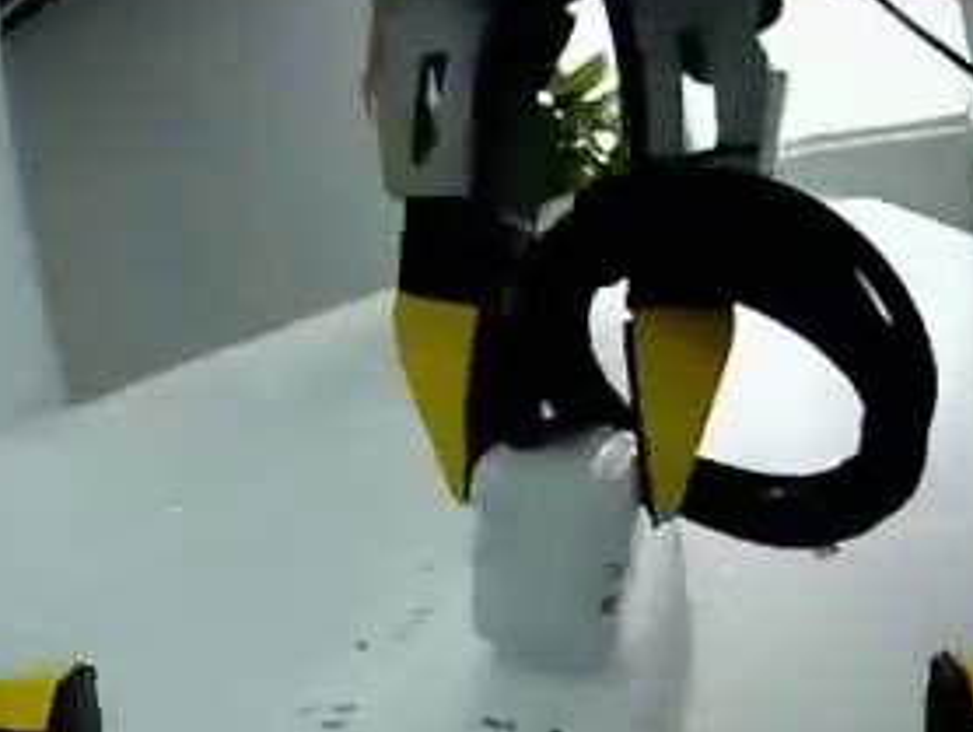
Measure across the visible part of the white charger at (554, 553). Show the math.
Real size ≈ 3.6 cm
Edges: (475, 556), (633, 552)
Size in pixels = sqrt((633 - 475)^2 + (556 - 552)^2) = 158 px
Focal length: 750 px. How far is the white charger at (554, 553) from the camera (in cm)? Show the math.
Distance from the camera = focal length * real size / size in pixels = 750 * 3.6 / 158 = 17.1 cm
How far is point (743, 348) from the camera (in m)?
0.536
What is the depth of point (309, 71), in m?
2.537
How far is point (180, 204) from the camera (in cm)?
279.3
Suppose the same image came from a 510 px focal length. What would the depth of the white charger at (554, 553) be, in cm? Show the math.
Distance from the camera = focal length * real size / size in pixels = 510 * 3.6 / 158 = 11.6 cm
